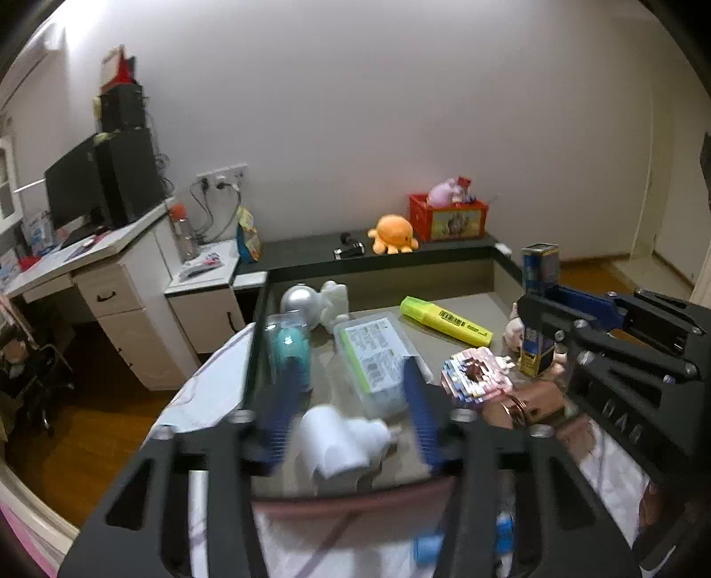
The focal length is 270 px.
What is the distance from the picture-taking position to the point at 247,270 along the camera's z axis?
1031 mm

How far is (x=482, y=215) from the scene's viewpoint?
43.14 inches

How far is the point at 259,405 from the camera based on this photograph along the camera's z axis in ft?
0.271

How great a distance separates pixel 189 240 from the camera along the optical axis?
1.050 m

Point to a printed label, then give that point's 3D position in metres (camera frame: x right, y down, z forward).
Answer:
[376, 356], at (0.021, 0.049, 0.208)

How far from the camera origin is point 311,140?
1.023 meters

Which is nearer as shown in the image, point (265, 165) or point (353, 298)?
point (353, 298)

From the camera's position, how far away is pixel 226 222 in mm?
1145

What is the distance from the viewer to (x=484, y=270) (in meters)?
0.313

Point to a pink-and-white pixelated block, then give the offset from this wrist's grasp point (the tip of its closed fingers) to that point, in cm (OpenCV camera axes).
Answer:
[476, 371], offset (10.0, 2.7, 6.1)

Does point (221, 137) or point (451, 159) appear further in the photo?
point (451, 159)

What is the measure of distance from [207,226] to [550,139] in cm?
194.8

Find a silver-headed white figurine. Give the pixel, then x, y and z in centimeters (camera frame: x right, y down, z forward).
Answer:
(318, 303), at (-2.9, 1.0, 25.6)

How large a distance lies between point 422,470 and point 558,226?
1.975m

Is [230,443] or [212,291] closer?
[230,443]

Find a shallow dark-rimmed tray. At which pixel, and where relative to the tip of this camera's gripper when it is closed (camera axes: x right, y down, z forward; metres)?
(262,311), offset (-0.077, -0.017, 0.106)

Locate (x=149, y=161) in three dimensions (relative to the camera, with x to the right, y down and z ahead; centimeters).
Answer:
(-82.7, -54.1, 81.0)

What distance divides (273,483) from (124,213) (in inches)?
41.62

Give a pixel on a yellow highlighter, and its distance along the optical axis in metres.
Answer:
(445,321), 0.258 metres

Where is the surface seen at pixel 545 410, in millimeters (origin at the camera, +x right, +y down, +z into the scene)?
(127, 77, 132)

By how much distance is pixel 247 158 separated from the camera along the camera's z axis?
1.019 m

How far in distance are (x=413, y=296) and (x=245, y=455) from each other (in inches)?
10.76
